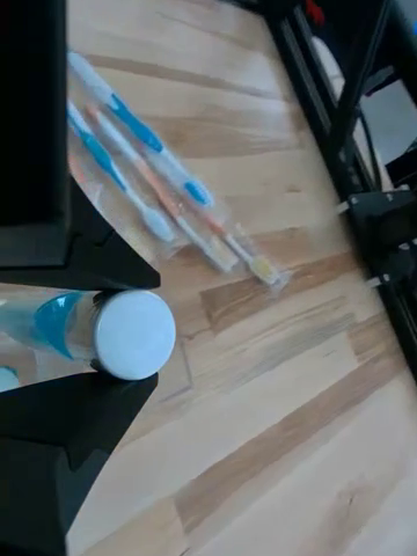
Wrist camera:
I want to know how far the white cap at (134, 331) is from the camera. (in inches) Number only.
3.5
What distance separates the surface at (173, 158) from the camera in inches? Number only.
13.4
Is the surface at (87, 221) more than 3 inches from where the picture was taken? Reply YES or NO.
NO.
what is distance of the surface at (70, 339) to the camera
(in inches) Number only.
3.8
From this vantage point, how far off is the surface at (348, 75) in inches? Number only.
19.0
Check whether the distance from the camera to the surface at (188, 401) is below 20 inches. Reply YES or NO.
YES.
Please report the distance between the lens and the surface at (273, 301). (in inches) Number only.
14.9
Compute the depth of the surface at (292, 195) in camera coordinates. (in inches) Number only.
18.1
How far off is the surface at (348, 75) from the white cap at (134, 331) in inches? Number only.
20.2
